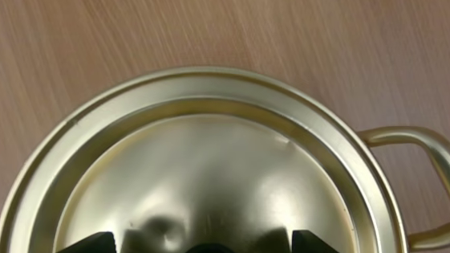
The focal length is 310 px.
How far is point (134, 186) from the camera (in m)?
0.141
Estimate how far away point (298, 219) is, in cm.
14.0
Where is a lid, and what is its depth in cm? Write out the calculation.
Location: (188, 157)
Edges: (3, 212), (397, 212)
Span in the image = 397 - 3 = 394 px
Actual span ≈ 16.7 cm
Depth = focal length · actual span / span in the image = 310 · 16.7 / 394 = 13.1 cm
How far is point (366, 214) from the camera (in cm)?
13.5
